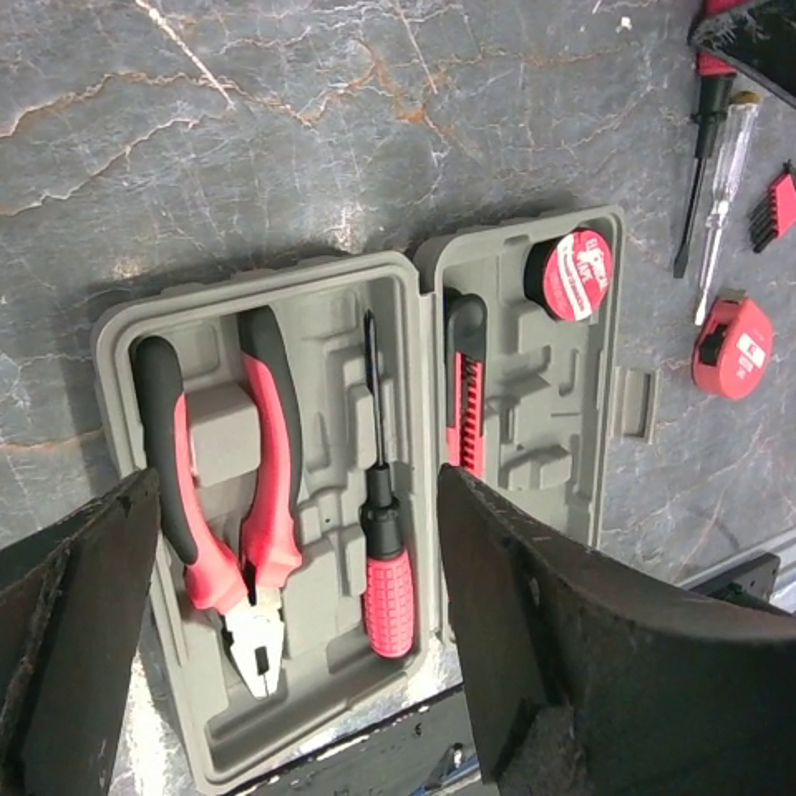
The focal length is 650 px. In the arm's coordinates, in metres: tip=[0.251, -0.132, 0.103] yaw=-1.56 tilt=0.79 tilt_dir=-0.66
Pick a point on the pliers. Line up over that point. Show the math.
Pliers: at (241, 589)
Where the gripper would land: (183, 412)
Error right in the image ≈ 0.020 m
Error up in the image ≈ -0.073 m
Image right, in the arm's axes = (cos(yaw), sin(yaw)) = (cos(-1.56), sin(-1.56)) = (0.011, -1.000)
Image up, in the arm's axes = (-sin(yaw), cos(yaw)) = (1.000, 0.011)
Move = error right × image right + error up × image up = 0.020 × (0.011, -1.000) + (-0.073) × (1.000, 0.011) = (-0.073, -0.021) m
Goal = tip + move = (0.251, -0.132) + (-0.073, -0.021) = (0.178, -0.153) m
Distance to move = √((-0.073)² + (-0.021)²) = 0.076 m
Lined up to begin with (within 0.02 m)? 0.076 ≥ 0.02, so no
